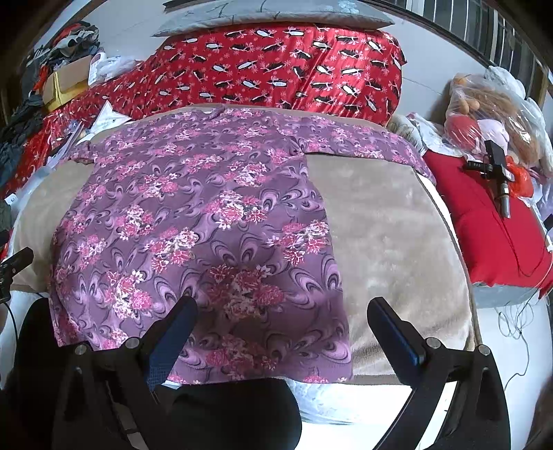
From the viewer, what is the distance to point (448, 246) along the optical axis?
9.23 inches

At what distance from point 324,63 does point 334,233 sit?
49.8 centimetres

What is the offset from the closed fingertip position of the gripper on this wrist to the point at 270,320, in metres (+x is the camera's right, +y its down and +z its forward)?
(-0.010, 0.039, 0.053)

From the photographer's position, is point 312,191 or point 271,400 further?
point 312,191

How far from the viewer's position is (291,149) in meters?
0.33

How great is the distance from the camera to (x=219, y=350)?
0.18m

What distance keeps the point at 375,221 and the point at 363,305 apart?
4.52 inches

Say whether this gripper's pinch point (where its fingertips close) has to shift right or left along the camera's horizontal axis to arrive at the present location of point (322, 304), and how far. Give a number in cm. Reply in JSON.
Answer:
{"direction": "right", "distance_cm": 3.8}

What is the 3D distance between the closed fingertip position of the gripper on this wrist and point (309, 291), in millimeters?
76

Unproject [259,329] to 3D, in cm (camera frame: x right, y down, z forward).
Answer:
(-1.9, 8.5, 18.0)

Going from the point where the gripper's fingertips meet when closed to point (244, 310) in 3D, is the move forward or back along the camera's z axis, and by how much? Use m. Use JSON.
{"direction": "forward", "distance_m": 0.057}

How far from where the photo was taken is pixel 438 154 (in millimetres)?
480

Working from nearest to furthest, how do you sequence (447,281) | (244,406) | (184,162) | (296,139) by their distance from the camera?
1. (244,406)
2. (447,281)
3. (184,162)
4. (296,139)

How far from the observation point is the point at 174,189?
0.27 meters

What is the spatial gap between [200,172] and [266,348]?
253 mm

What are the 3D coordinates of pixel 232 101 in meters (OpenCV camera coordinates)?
(-0.146, -0.407, 0.537)

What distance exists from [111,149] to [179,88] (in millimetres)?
323

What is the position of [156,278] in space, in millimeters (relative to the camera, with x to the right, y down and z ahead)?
(-127, 43, 188)

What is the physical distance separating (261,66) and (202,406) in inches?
27.66

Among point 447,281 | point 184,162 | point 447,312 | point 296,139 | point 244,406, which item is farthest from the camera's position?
point 296,139

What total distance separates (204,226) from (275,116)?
1.150 feet

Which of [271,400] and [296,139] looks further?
[296,139]

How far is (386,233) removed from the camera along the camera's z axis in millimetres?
245

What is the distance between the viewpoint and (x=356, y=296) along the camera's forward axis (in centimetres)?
20.1

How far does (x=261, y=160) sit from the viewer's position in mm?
307

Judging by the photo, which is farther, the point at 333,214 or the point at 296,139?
the point at 296,139

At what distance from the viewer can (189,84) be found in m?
0.49
